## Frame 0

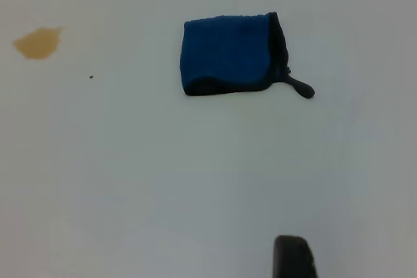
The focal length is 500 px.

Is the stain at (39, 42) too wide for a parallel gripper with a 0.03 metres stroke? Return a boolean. true
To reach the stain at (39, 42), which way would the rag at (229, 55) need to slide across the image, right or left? left
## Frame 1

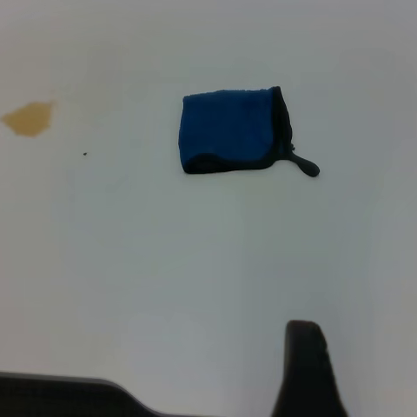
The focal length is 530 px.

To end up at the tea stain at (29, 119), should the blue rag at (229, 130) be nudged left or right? left
